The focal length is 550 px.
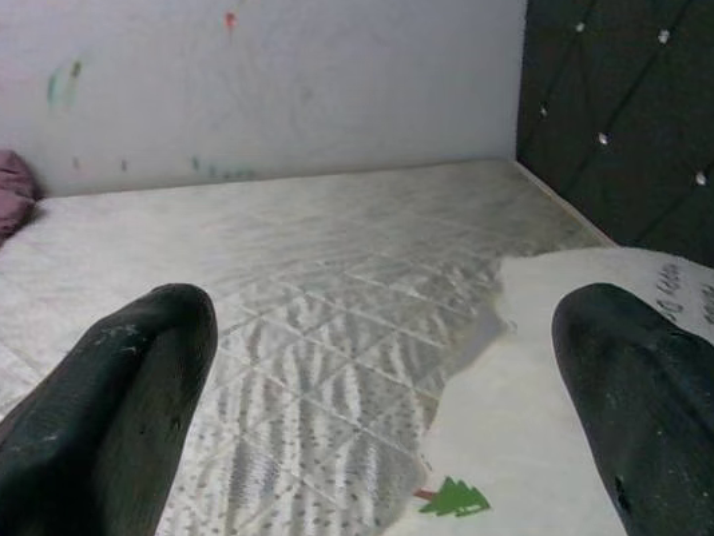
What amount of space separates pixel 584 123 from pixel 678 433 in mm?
1093

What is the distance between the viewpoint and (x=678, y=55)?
77.6 cm

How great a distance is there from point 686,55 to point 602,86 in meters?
0.216

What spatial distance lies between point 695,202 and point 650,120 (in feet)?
0.531

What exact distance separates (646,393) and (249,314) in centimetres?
79.6

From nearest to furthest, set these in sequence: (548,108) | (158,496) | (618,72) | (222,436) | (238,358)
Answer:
(158,496)
(222,436)
(238,358)
(618,72)
(548,108)

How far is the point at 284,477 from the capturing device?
561 mm

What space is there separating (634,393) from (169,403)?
0.219 ft

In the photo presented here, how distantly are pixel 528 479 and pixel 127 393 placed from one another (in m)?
0.363

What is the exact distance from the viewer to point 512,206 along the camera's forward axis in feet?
3.734

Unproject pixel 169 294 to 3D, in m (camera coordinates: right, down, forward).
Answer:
(-0.031, 0.004, 0.091)

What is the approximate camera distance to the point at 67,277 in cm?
98.4

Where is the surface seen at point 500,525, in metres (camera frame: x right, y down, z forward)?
(0.093, 0.167, 0.349)

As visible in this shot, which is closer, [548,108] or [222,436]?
[222,436]

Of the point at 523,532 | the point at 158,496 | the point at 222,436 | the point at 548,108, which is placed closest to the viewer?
the point at 158,496

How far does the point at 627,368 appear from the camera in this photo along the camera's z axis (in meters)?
0.077

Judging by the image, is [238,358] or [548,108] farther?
[548,108]

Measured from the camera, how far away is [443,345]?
29.37 inches

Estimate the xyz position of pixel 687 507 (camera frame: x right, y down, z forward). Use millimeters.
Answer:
(40, 29, 65)

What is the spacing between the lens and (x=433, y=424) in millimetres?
484

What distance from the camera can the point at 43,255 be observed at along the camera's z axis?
1.064 metres

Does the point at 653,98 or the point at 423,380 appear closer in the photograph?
the point at 423,380

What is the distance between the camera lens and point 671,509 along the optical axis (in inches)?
2.68
